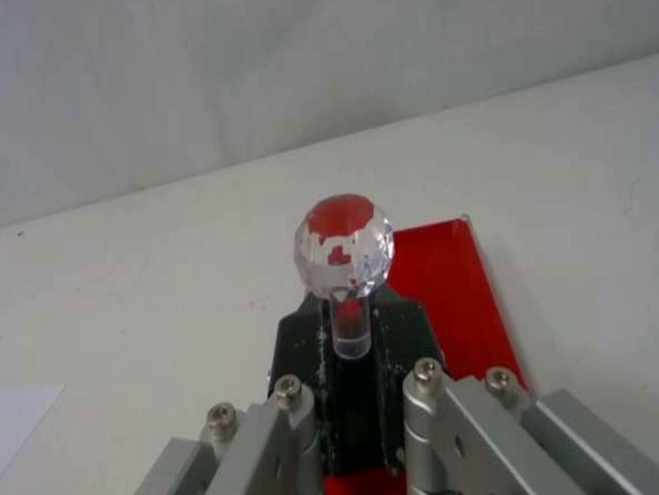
is point x=186, y=145 nearer to camera compared to point x=256, y=375
[A] No
[B] Yes
A
In this photo, does point x=414, y=169 lie less than 50 centimetres from the point the shot was taken from?
[A] Yes
[B] No
A
Please determine how far apart point x=164, y=10 and point x=266, y=56 are.
[A] 2 centimetres
[B] 9 centimetres
[C] 5 centimetres
B
Depth of point x=640, y=42 from the viewer?
[A] 33 centimetres
[B] 53 centimetres
A
